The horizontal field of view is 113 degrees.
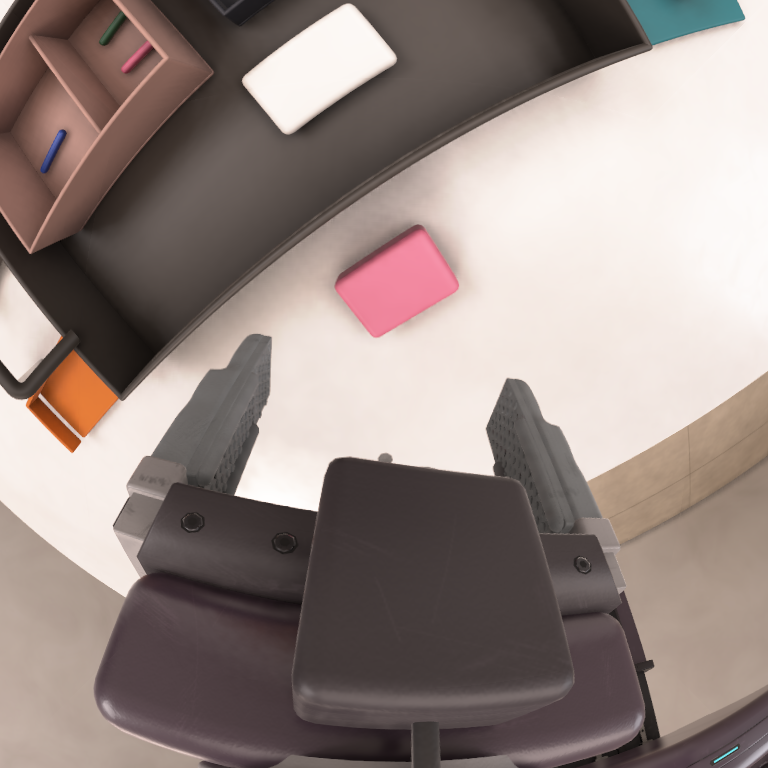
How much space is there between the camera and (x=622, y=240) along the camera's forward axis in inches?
9.13

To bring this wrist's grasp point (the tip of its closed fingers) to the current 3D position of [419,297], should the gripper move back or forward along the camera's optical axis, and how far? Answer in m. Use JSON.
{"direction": "forward", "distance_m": 0.081}

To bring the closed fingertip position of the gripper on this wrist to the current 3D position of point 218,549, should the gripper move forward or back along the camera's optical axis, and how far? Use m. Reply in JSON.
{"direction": "back", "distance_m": 0.099}

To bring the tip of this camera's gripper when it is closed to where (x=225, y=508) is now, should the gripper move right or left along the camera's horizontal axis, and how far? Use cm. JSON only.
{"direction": "left", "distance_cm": 3.1}

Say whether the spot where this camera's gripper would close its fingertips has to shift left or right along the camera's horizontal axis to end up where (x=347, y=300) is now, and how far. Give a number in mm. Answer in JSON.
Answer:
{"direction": "left", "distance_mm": 24}

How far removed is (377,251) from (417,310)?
4.5cm

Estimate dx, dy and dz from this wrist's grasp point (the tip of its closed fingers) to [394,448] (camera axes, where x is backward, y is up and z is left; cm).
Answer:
(-18.5, -5.7, -0.8)

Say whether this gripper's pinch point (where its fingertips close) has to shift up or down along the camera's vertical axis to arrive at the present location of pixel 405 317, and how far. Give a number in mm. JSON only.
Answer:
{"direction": "up", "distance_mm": 43}

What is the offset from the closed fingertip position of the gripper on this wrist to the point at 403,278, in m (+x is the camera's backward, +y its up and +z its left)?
(-0.074, 0.065, -0.011)

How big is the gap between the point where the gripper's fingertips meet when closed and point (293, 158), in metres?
0.158

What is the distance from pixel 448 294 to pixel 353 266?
0.207 ft

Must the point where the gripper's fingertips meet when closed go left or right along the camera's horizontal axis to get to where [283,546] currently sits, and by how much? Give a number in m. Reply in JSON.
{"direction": "left", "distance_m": 0.019}

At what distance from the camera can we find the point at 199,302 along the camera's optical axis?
262 mm

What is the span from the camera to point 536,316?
0.883 ft

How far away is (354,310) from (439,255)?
0.210ft

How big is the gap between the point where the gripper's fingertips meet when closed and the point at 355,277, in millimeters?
101

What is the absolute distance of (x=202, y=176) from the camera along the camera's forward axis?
21.1 centimetres

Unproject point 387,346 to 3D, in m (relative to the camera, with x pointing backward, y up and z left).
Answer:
(-0.286, 0.028, -0.003)

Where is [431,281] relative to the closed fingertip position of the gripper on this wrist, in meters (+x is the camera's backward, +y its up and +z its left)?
(-0.075, 0.064, -0.028)

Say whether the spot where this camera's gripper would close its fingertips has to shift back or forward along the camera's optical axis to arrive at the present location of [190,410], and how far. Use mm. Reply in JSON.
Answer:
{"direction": "back", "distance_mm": 57}
